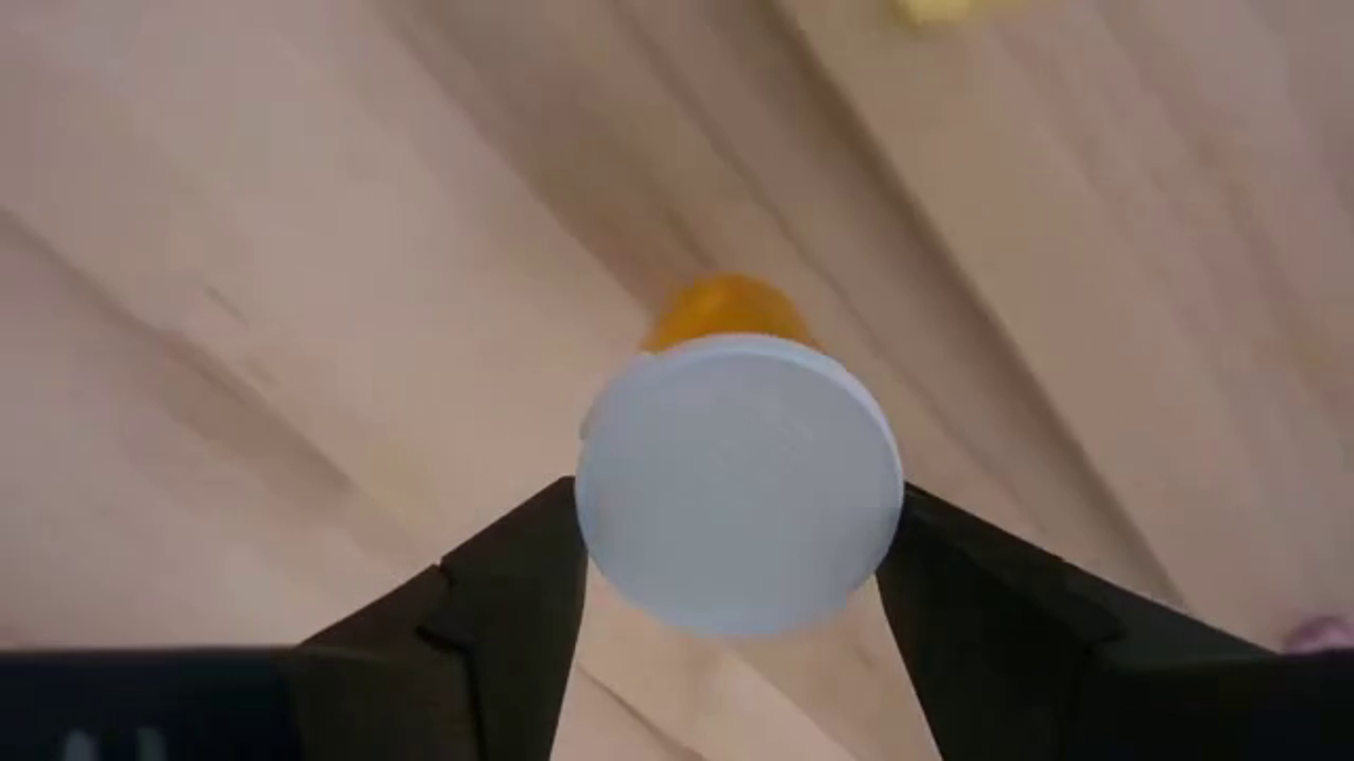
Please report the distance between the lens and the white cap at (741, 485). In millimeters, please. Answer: The white cap at (741, 485) sits about 90 mm away.
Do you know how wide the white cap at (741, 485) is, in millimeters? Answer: About 43 mm across.
